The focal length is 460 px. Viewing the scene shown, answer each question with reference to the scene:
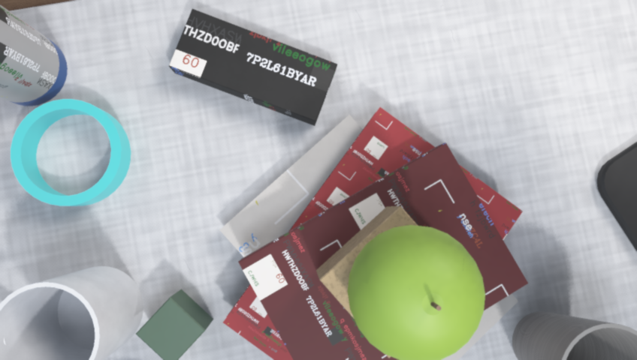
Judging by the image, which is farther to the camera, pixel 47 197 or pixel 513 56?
pixel 513 56

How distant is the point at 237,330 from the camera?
1.242 ft

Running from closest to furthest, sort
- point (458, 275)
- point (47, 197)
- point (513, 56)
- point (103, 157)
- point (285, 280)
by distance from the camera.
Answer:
point (458, 275)
point (285, 280)
point (47, 197)
point (103, 157)
point (513, 56)

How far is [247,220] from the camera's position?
407 millimetres

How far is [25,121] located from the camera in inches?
15.57

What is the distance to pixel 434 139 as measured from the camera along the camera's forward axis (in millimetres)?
439

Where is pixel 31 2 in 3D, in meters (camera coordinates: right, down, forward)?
(-0.772, -0.478, 1.232)

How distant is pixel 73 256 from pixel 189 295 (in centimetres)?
11.0

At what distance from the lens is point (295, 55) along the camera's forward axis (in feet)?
1.356

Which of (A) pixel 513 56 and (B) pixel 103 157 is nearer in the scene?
(B) pixel 103 157

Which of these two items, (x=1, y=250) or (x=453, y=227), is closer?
(x=453, y=227)

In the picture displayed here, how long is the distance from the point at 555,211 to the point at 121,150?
40.6 cm

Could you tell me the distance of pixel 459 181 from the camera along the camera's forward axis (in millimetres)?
374

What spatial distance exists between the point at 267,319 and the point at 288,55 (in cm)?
23.2

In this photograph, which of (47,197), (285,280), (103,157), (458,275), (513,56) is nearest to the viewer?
(458,275)

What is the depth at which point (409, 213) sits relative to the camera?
14.57 inches

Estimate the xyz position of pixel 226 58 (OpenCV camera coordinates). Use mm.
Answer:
(-82, -109, 410)

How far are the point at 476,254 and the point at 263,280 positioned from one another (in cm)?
17.3

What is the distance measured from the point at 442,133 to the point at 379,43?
10.7 centimetres

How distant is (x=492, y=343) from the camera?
0.429 metres

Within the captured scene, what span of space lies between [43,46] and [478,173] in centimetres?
40.3

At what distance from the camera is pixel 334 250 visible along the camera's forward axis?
365mm

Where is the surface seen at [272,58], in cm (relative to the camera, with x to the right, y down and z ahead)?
(-4.2, -11.0, 41.2)
